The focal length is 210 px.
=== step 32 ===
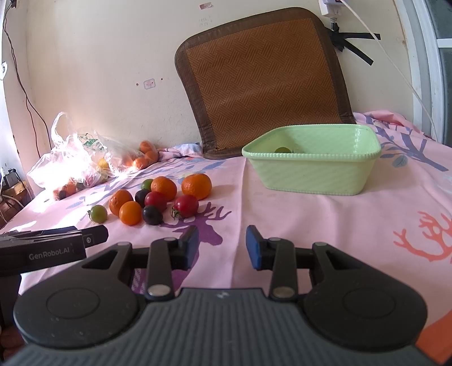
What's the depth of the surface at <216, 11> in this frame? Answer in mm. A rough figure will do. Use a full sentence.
The scene depth at the surface at <216, 11> is 394 mm.
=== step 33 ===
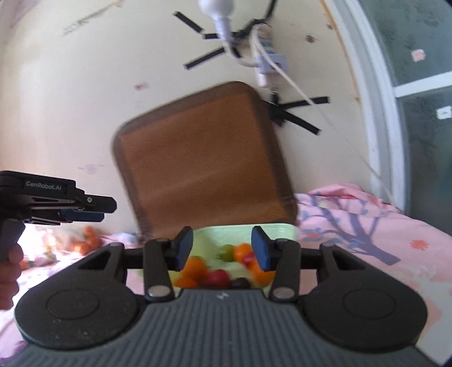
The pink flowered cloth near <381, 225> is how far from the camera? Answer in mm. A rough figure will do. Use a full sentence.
Measured from the camera, the pink flowered cloth near <381, 225> is 272 mm away.
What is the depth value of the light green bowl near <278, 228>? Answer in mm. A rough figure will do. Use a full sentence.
From the viewpoint of this photo, the light green bowl near <278, 228> is 291 mm away.
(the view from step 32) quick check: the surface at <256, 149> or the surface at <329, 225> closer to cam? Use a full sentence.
Between the surface at <256, 149> and the surface at <329, 225>, the one that comes first in depth is the surface at <329, 225>.
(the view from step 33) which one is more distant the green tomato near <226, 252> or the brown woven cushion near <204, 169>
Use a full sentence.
Checking the green tomato near <226, 252> against the brown woven cushion near <204, 169>, the farther from the camera turns out to be the brown woven cushion.
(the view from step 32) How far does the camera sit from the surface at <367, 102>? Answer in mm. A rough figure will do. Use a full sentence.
The estimated depth of the surface at <367, 102> from the camera is 423 mm.
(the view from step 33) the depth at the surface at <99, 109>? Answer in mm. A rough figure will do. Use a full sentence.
Seen from the camera, the surface at <99, 109> lies at a depth of 478 mm.
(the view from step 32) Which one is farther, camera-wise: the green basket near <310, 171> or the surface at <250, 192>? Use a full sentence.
Measured from the camera, the farther of the green basket near <310, 171> and the surface at <250, 192> is the surface at <250, 192>.
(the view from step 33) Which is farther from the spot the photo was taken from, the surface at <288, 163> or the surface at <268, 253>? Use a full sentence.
Measured from the camera, the farther of the surface at <288, 163> and the surface at <268, 253> is the surface at <288, 163>.
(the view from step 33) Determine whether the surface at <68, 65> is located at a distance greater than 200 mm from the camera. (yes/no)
yes
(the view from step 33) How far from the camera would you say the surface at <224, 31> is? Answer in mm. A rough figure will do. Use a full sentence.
The z-distance from the camera to the surface at <224, 31> is 355 mm.
